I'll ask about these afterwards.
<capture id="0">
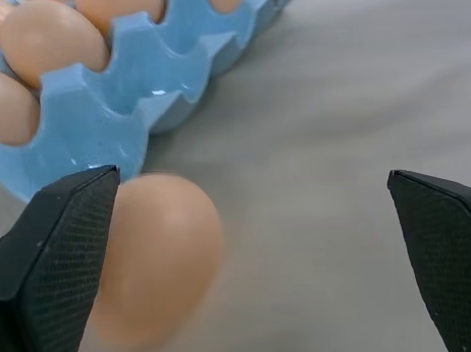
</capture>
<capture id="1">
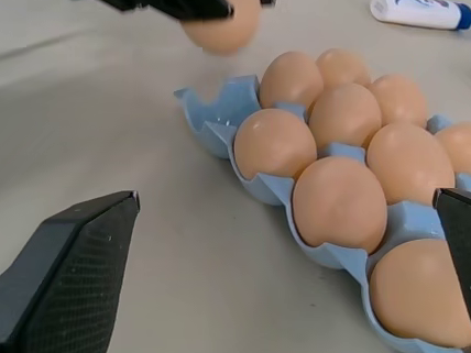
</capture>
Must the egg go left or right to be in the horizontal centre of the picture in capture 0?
right
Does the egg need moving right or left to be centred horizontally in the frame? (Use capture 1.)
left
